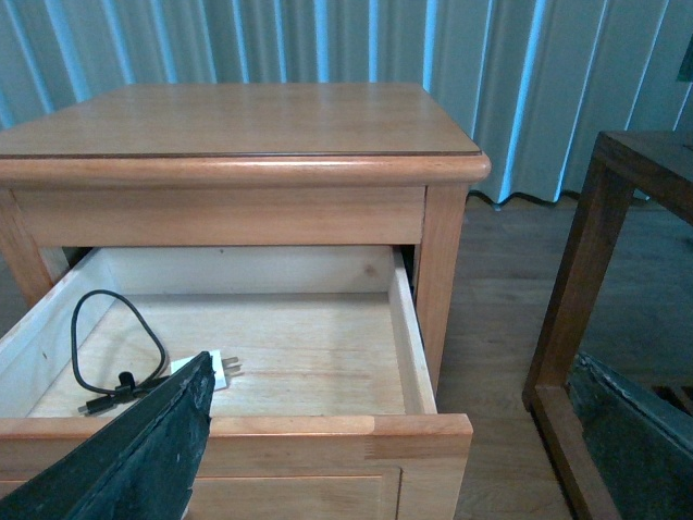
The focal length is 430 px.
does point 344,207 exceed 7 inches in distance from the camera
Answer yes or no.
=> Yes
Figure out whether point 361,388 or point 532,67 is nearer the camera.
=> Point 361,388
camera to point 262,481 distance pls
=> About 10.3 inches
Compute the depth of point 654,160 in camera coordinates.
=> About 17.1 inches
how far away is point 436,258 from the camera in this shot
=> About 16.9 inches
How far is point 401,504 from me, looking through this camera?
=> About 10.8 inches
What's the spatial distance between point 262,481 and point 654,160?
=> About 18.3 inches
